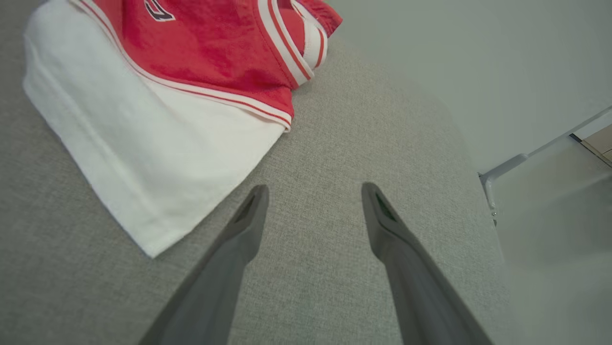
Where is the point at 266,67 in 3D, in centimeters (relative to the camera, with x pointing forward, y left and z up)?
(19.5, 3.4, 8.7)

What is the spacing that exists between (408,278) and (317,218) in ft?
0.36

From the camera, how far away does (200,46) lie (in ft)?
0.63

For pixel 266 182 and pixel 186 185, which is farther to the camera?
pixel 266 182

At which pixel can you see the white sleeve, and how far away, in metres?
(143, 143), 0.137 metres

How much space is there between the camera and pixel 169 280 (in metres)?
0.12

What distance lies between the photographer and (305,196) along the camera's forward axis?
180mm

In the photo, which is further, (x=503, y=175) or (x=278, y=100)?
(x=503, y=175)

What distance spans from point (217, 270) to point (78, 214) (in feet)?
0.37

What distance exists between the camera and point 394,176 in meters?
0.24

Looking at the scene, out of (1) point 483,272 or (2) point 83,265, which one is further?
(1) point 483,272

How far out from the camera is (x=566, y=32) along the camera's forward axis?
560 mm

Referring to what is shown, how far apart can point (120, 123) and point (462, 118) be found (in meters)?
0.93

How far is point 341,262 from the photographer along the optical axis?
0.17 metres

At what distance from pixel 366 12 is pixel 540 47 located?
1.566 feet

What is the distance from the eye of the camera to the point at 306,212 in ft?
0.57

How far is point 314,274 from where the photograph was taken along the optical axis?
15.6cm

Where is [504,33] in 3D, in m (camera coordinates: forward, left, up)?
(0.592, -0.516, 0.362)
